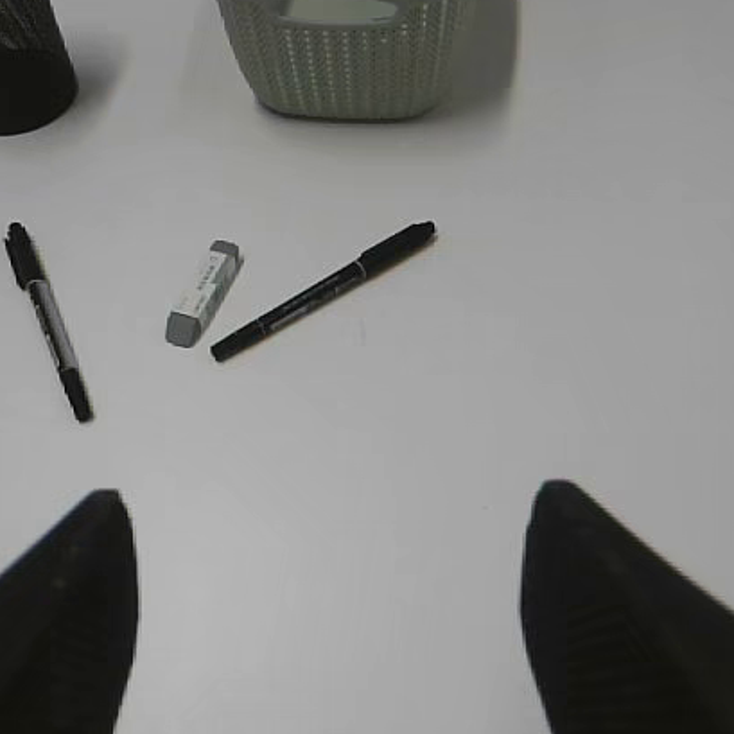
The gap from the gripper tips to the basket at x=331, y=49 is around 40.8 centimeters.
